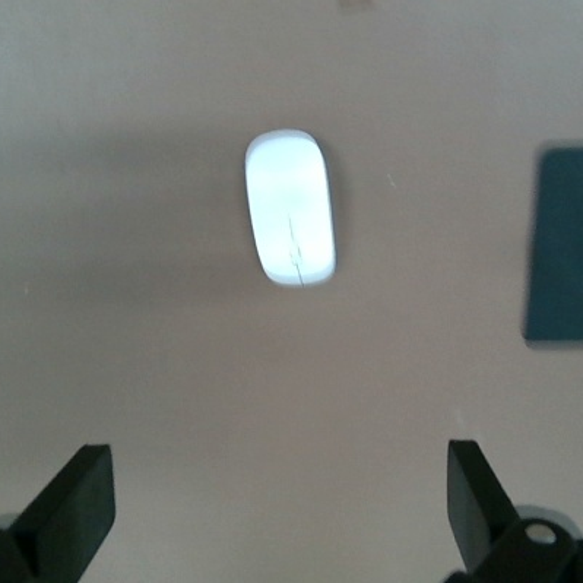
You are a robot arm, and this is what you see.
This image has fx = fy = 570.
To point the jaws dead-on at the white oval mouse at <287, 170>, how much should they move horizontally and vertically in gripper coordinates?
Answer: 1.3 cm to the left; 9.0 cm up
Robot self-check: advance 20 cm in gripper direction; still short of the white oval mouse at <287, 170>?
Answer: Yes
